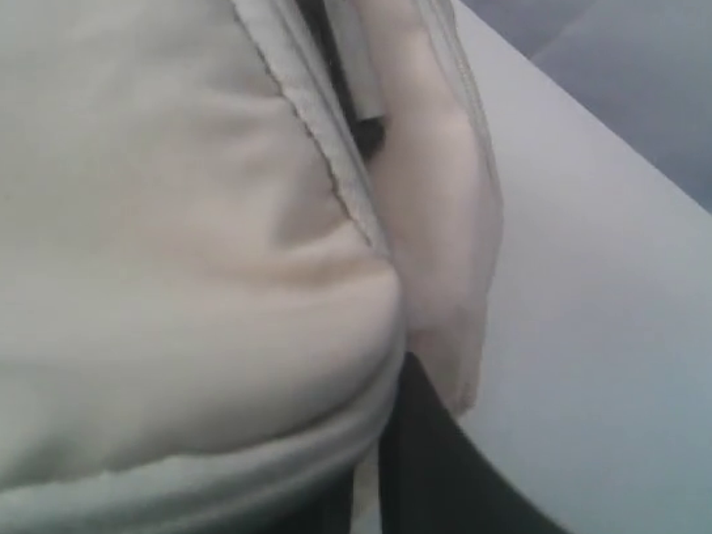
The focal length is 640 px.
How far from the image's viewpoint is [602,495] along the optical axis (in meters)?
0.369

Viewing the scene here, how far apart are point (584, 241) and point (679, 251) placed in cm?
8.9

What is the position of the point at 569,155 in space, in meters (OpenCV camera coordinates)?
(0.144, -0.075, 0.428)

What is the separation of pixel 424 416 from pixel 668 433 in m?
0.369

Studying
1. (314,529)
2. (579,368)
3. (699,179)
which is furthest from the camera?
(699,179)

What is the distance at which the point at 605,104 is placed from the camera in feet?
1.655

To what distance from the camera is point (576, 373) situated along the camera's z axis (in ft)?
1.257

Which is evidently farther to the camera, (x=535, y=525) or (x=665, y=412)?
(x=665, y=412)

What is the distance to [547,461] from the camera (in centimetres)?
36.0

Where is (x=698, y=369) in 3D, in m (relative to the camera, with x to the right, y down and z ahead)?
(0.226, 0.067, 0.428)

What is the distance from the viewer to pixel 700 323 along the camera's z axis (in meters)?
0.441

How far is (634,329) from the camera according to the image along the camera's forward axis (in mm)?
413

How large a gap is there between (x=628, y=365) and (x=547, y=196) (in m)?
0.116

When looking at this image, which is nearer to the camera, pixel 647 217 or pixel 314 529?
pixel 314 529

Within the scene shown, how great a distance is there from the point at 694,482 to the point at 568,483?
0.099 meters

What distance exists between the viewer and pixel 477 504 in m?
0.073

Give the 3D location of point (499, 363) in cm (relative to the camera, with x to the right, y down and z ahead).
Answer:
(8.0, 5.3, 36.2)

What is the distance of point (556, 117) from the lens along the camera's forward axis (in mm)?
432

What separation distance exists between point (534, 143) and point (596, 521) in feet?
0.747

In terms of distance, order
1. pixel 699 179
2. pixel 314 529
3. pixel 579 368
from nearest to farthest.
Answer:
pixel 314 529 → pixel 579 368 → pixel 699 179

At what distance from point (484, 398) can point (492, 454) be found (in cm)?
2.9

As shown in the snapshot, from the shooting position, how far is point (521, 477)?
34.9 centimetres
